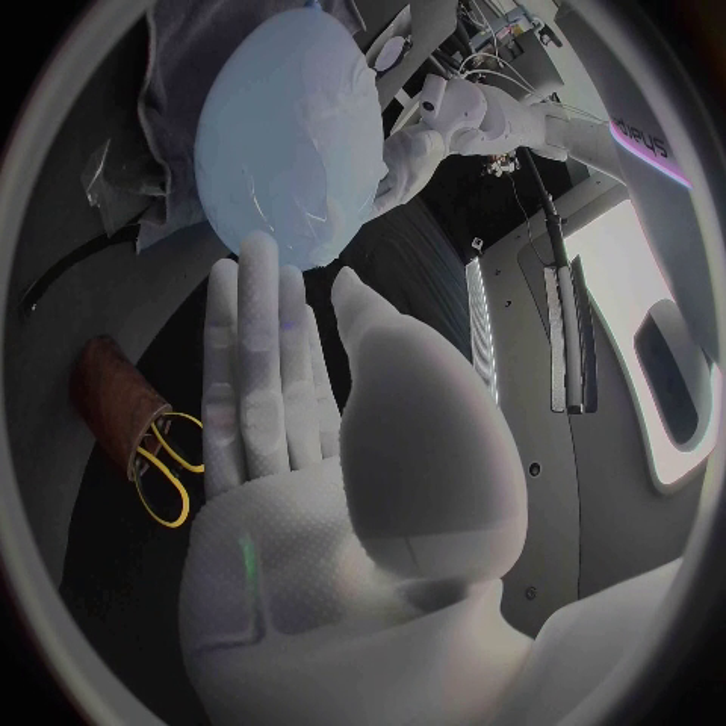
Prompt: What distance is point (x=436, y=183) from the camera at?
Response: 199.6 centimeters

